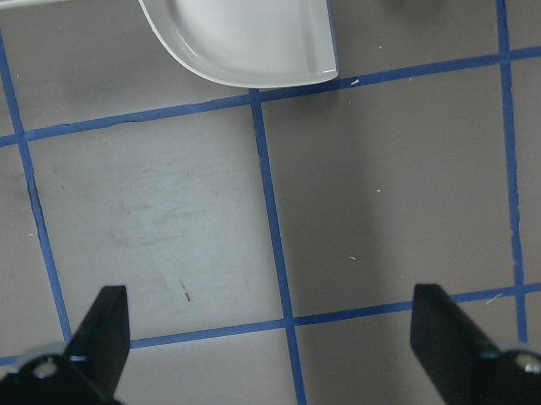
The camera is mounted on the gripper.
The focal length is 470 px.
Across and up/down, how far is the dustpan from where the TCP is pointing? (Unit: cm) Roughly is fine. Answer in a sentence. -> To aim the arm at the dustpan, jog it 2 cm left and 14 cm up.
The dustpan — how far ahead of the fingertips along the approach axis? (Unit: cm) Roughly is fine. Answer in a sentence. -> Only counting the approach direction, the dustpan is forward of the fingertip plane by 32 cm.
